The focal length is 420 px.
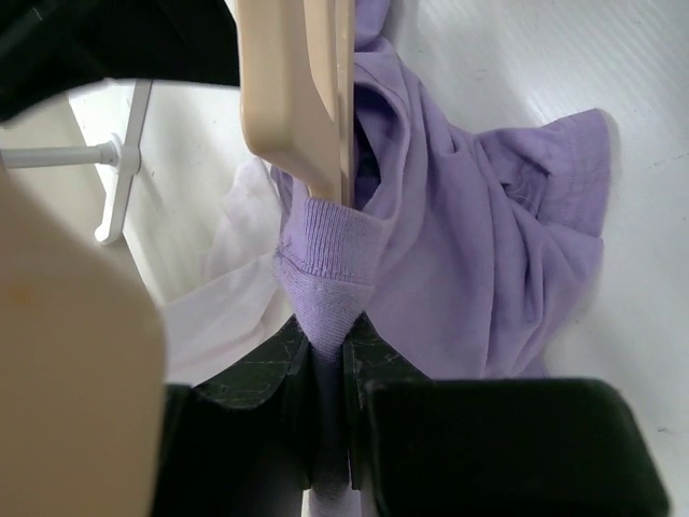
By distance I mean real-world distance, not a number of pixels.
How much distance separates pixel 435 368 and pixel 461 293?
0.147 feet

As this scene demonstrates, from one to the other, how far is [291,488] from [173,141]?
52.1 centimetres

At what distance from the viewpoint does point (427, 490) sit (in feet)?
0.095

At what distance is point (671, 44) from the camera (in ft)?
0.642

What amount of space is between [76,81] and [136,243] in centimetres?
56.3

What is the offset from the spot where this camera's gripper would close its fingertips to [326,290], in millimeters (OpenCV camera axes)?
(1, -10, -43)

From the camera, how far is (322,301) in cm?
10.6

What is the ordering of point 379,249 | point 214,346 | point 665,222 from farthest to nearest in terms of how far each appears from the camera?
1. point 214,346
2. point 665,222
3. point 379,249

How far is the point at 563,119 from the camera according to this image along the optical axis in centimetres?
22.8

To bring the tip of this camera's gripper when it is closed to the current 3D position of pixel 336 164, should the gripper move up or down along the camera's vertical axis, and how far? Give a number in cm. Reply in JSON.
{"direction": "up", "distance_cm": 4.2}

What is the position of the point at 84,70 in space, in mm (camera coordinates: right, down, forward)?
(-100, -74, 159)

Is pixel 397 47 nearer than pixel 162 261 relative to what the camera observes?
Yes

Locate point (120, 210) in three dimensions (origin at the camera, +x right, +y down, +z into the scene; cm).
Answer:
(-36.1, -8.6, 66.3)

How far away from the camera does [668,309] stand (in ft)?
0.716

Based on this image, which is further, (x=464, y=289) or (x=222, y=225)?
(x=222, y=225)

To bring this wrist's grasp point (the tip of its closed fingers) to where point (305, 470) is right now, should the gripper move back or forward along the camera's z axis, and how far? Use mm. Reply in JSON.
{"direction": "back", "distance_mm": 43}

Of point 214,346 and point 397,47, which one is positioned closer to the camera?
point 397,47

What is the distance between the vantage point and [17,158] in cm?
51.4

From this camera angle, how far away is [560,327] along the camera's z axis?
247mm

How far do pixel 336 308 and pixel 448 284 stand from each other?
0.147 metres

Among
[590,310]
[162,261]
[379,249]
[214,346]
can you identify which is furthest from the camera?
[162,261]

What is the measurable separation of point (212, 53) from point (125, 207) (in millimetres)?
552

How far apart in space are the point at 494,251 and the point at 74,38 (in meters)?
0.219

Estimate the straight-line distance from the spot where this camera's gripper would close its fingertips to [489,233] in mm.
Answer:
129

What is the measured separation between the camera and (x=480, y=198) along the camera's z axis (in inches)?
9.56

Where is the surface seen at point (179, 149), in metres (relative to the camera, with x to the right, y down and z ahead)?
(-0.208, -0.142, 0.517)

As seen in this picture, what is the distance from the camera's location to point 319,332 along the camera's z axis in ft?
0.347
